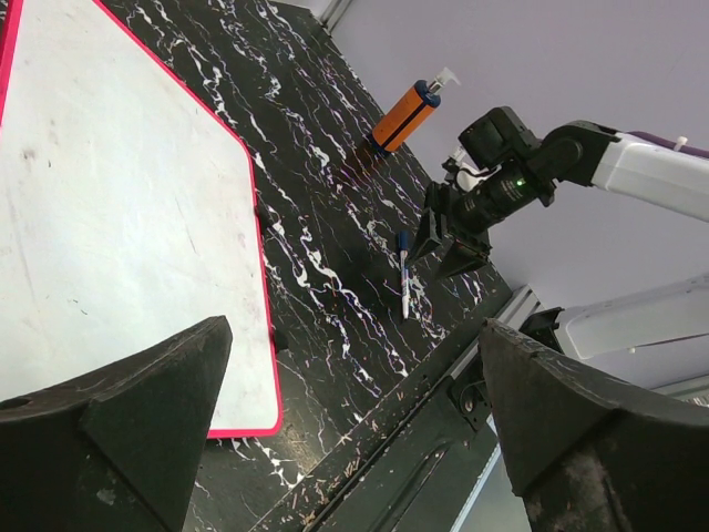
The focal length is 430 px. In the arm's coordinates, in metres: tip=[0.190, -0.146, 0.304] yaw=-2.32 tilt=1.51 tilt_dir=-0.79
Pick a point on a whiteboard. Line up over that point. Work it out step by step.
Whiteboard: pixel (131, 241)
Spot straight below the gripper: (136, 469)
Offset right in the picture ~ -0.069 m
Offset up in the picture ~ 0.123 m
Picture right, in the arm's axes = (cos(yaw), sin(yaw)) = (cos(-2.32), sin(-2.32)) = (-0.681, -0.732)
Picture up, in the arm's axes = (-sin(yaw), cos(yaw)) = (0.732, -0.681)
Move = offset right * picture right + offset up * picture up = -0.069 * (-0.681, -0.732) + 0.123 * (0.732, -0.681) = (0.137, -0.033) m
Target = tip + move = (0.190, -0.146) + (0.137, -0.033) = (0.327, -0.179) m
Distance to move = sqrt(0.137**2 + (-0.033)**2) = 0.141 m
Lined up before moving (within 0.02 m)? 0.141 >= 0.02, so no
